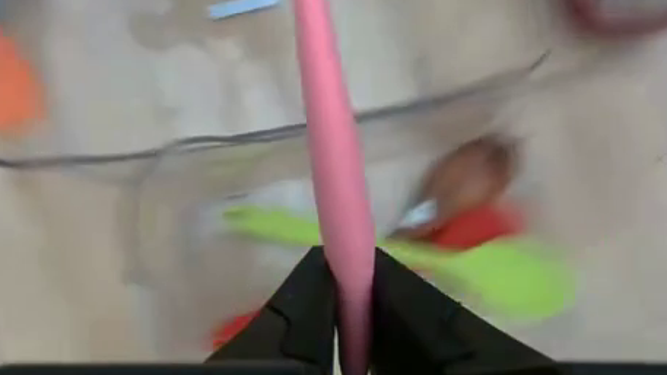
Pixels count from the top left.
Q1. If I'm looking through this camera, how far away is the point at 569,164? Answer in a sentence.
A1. Seen from the camera, the point at 569,164 lies at a depth of 33.1 cm.

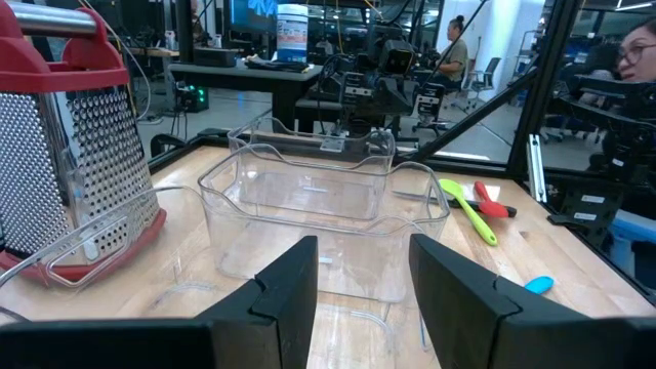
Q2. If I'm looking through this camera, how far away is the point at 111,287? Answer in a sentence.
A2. Seen from the camera, the point at 111,287 lies at a depth of 34.0 cm.

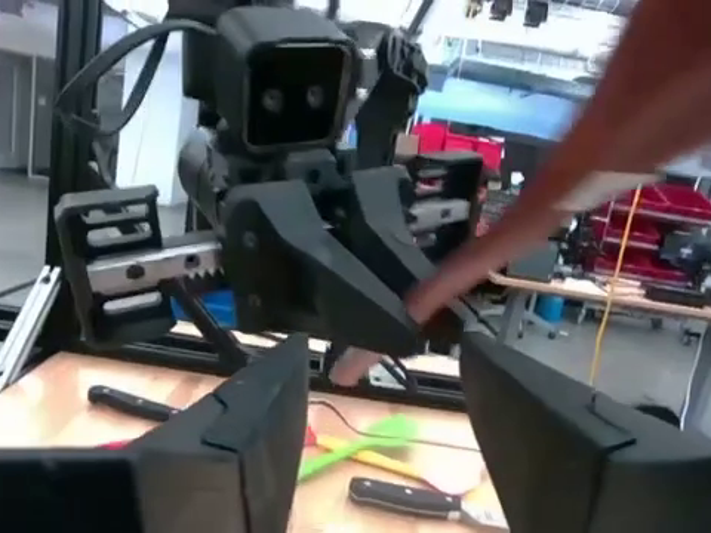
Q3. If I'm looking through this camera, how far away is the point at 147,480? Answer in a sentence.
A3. Seen from the camera, the point at 147,480 lies at a depth of 3.5 cm.

